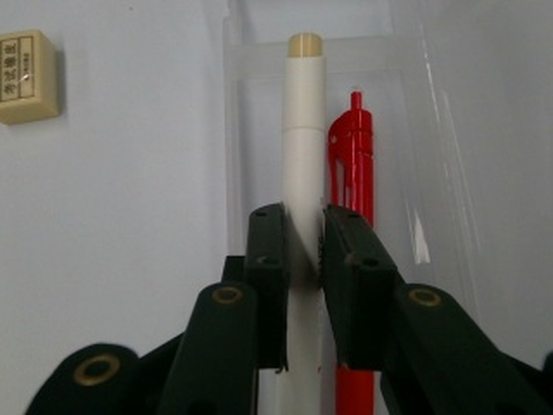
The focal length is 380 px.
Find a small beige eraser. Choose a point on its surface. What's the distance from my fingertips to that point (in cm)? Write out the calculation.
Where the fingertips would meet: pixel (295, 236), depth ≈ 11.2 cm
Small beige eraser: pixel (19, 80), depth ≈ 14.1 cm
Forward = object depth - fingertip depth = 14.1 - 11.2 = 2.9 cm
Right of the fingertips ≈ -10.2 cm
Down from the fingertips ≈ -5.7 cm
Distance = √(forward² + right² + down²) = √(2.9² + (-10.2)² + (-5.7)²) = 12.0 cm
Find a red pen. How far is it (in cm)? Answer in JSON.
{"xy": [351, 128], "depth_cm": 13.1}
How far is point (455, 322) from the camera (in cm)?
6.1
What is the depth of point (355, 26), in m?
0.155
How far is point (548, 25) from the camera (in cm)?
15.1
